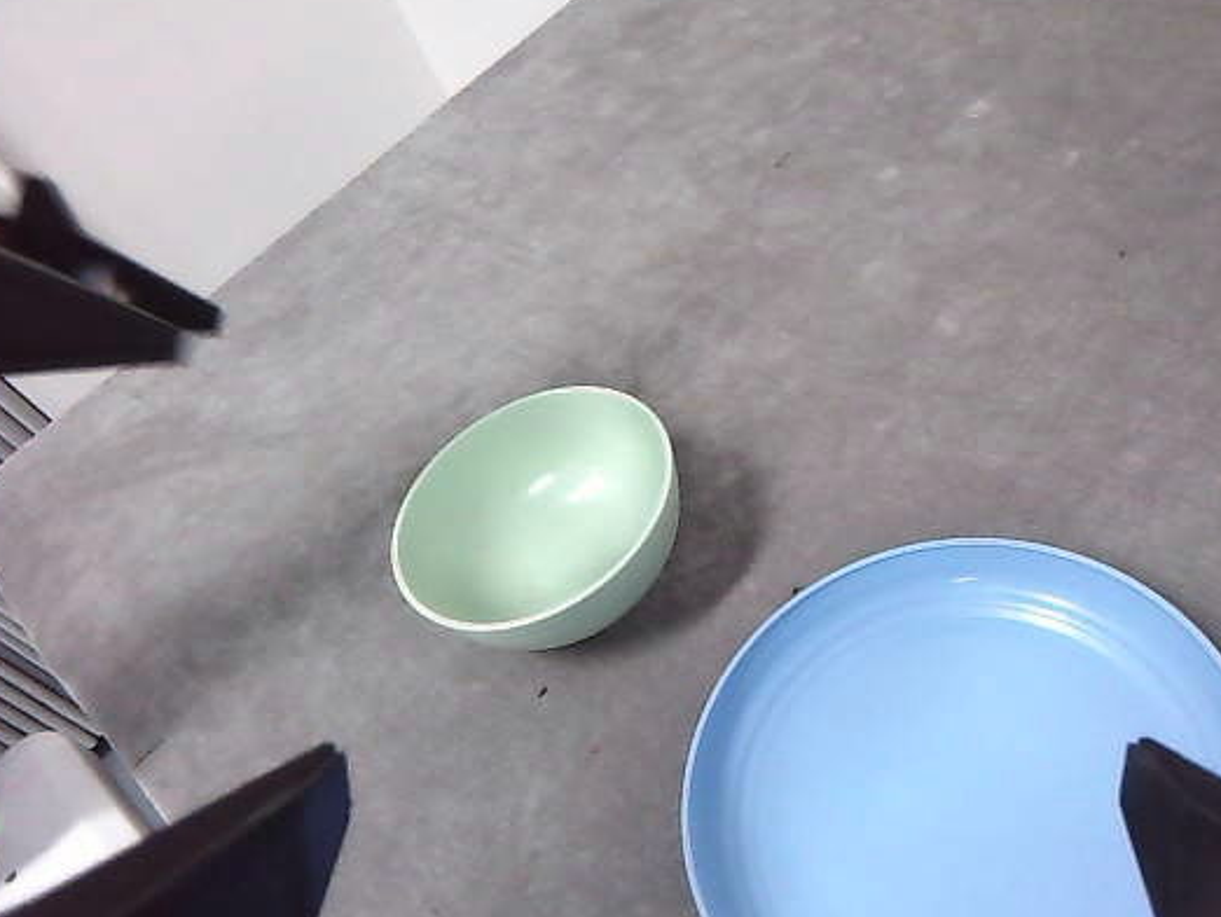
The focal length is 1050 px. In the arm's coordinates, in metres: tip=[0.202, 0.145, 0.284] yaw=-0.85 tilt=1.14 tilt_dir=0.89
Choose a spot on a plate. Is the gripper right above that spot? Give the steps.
Plate: pixel (978, 810)
Where the gripper would land: below the picture
Error right in the picture ≈ 0.005 m
Error up in the picture ≈ 0.117 m
Picture right, in the arm's axes = (cos(yaw), sin(yaw)) = (cos(-0.85), sin(-0.85)) = (0.660, -0.751)
Picture up, in the arm's axes = (-sin(yaw), cos(yaw)) = (0.751, 0.660)
Move = error right × picture right + error up × picture up = 0.005 × (0.660, -0.751) + 0.117 × (0.751, 0.660) = (0.091, 0.073) m
Target = tip + move = (0.202, 0.145) + (0.091, 0.073) = (0.293, 0.218) m
Distance to move = √(0.091² + 0.073²) = 0.117 m
Lined up (within 0.02 m)? 0.117 ≥ 0.02, so no
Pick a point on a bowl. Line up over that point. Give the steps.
Bowl: pixel (534, 520)
Where the gripper would land: below the picture
Error right in the picture ≈ -0.185 m
Error up in the picture ≈ 0.291 m
Picture right, in the arm's axes = (cos(yaw), sin(yaw)) = (cos(-0.85), sin(-0.85)) = (0.660, -0.751)
Picture up, in the arm's axes = (-sin(yaw), cos(yaw)) = (0.751, 0.660)
Move = error right × picture right + error up × picture up = -0.185 × (0.660, -0.751) + 0.291 × (0.751, 0.660) = (0.096, 0.331) m
Target = tip + move = (0.202, 0.145) + (0.096, 0.331) = (0.298, 0.476) m
Distance to move = √(0.096² + 0.331²) = 0.345 m
Lined up before moving (within 0.02 m)? 0.345 ≥ 0.02, so no
